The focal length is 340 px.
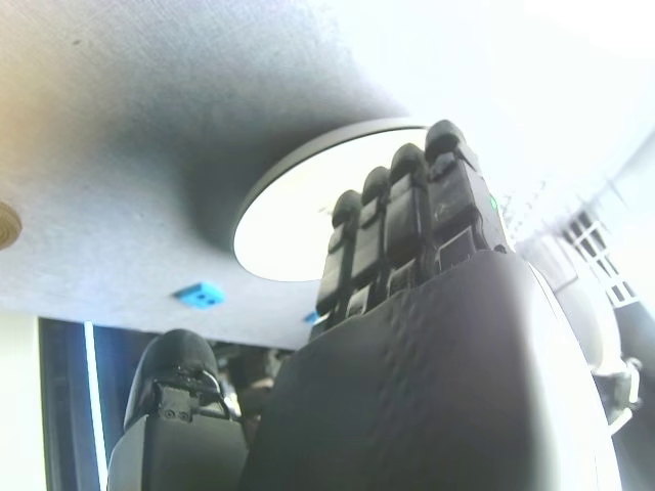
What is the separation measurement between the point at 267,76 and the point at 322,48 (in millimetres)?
29

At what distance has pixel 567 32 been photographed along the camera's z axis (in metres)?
0.211

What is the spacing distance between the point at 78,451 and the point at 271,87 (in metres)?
0.525

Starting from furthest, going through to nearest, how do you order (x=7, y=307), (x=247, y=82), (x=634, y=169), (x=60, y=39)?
(x=634, y=169)
(x=7, y=307)
(x=247, y=82)
(x=60, y=39)

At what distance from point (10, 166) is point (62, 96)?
4.6 centimetres

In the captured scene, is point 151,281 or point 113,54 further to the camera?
point 151,281

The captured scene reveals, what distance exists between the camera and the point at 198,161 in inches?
7.33

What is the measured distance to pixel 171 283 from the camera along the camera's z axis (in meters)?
0.291

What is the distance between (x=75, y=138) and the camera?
0.482 feet

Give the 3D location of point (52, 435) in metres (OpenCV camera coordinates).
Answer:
(-0.373, 0.218, 0.410)

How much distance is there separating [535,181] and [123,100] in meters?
0.397

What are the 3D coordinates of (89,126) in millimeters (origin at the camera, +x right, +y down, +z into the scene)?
(-114, -59, 145)

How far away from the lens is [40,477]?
0.380 metres

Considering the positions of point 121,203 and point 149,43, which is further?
point 121,203

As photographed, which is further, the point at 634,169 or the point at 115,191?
the point at 634,169

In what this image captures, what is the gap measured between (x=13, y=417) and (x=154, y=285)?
307mm

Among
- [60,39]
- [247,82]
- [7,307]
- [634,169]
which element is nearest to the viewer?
[60,39]

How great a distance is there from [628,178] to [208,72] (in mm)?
550

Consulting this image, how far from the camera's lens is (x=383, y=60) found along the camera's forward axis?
0.178m

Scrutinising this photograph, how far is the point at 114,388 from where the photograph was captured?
1.675 ft

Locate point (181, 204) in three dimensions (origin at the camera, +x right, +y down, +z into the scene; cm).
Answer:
(-10.5, -3.6, 21.1)

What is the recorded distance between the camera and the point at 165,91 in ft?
0.480

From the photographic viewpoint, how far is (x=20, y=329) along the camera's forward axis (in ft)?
1.440
